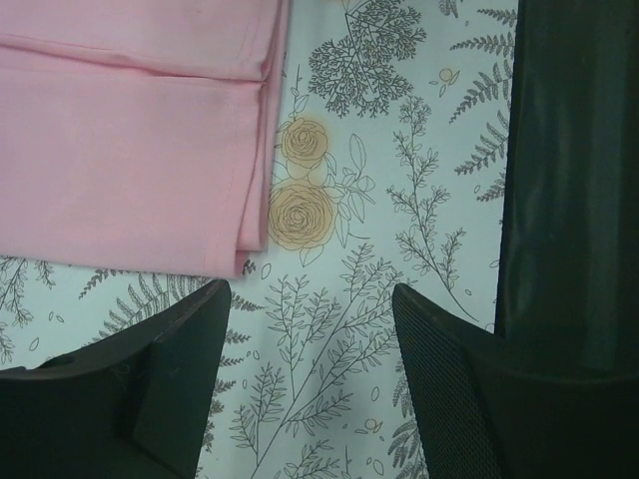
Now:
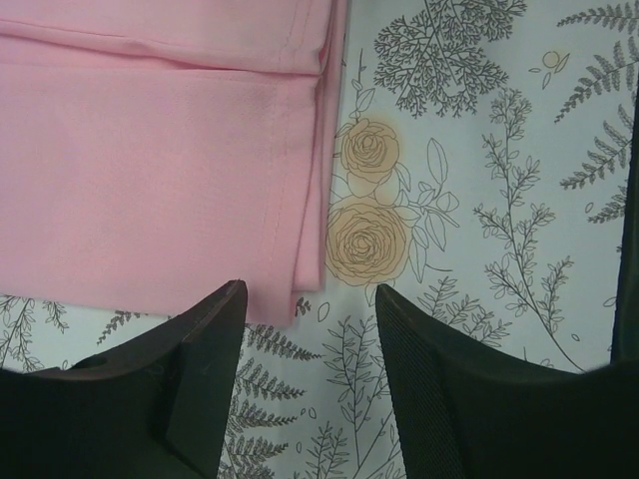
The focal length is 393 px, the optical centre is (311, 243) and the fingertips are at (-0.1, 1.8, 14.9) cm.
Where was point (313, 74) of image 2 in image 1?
[256, 80]
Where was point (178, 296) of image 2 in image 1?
[146, 257]
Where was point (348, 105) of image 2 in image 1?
[288, 107]
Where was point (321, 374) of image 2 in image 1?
[264, 323]
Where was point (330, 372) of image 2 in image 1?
[271, 321]
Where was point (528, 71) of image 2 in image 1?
[428, 83]
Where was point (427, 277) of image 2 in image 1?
[350, 244]
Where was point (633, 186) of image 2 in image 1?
[511, 173]
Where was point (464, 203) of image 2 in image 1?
[379, 184]
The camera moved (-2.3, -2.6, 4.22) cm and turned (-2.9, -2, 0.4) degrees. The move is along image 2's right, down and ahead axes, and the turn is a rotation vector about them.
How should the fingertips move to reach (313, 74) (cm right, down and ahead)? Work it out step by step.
Match in image 1: (256, 80)
Lens distortion: small
Without the rotation = (256, 80) rotated by (2.9, 2, -0.4) degrees = (268, 57)
Disparity in x = 268 - 313 = -45 px
Pixels from centre = 268 - 311 = -43 px
Depth = (focal length × move right - pixels from centre × move ahead) / disparity = (393 × (-2.3) - (-43) × 4.22) / (-45) = (-903.9 - (-181.46)) / (-45) = -722.44 / (-45) = 16.1 cm
Right of the camera = (x - centre x) × depth / focal length = (313 - 311) × 16.1 / 393 = 0.1 cm
Down from the camera = (y - centre y) × depth / focal length = (74 - 243) × 16.1 / 393 = -6.9 cm
Offset = (right, down, depth) - fingertips = (0.1, -6.9, 16.1) - (-0.1, 1.8, 14.9) = (0.2, -8.7, 1.2) cm
Between the fingers? no
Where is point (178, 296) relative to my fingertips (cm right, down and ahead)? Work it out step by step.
Match in image 1: (146, 257)
Lens distortion: small
Without the rotation = (146, 257) rotated by (2.9, 2, -0.4) degrees = (162, 238)
Disparity in y = 238 - 296 = -58 px
Pixels from centre = 238 - 243 = -5 px
Depth = (focal length × move down - pixels from centre × move ahead) / disparity = (393 × (-2.6) - (-5) × 4.22) / (-58) = (-1021.8 - (-21.1)) / (-58) = -1000.7 / (-58) = 17.3 cm
Right of the camera = (x - centre x) × depth / focal length = (178 - 311) × 17.3 / 393 = -5.9 cm
Down from the camera = (y - centre y) × depth / focal length = (296 - 243) × 17.3 / 393 = 2.3 cm
Offset = (right, down, depth) - fingertips = (-5.9, 2.3, 17.3) - (-0.1, 1.8, 14.9) = (-5.8, 0.5, 2.4) cm
Between the fingers? no
